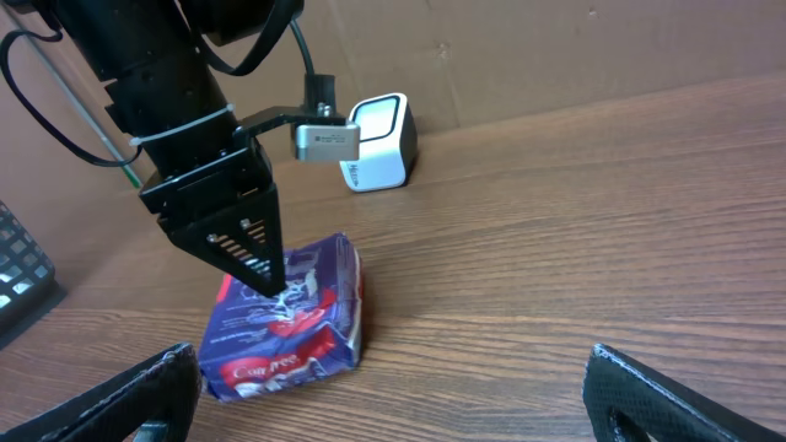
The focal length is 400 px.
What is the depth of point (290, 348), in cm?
27.9
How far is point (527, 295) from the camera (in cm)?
31.5
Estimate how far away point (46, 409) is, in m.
0.395
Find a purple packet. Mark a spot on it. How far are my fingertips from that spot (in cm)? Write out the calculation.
Where the fingertips would meet: at (388, 365), depth: about 9.5 cm
Purple packet: at (283, 339), depth: about 28.3 cm
Ahead = object depth - fingertip depth = 28.3 - 9.5 = 18.8 cm
Right of the fingertips: about -7.5 cm
Down from the fingertips: about 5.1 cm
Total distance = sqrt(ahead^2 + right^2 + down^2) = sqrt(18.8^2 + (-7.5)^2 + 5.1^2) = 20.9 cm
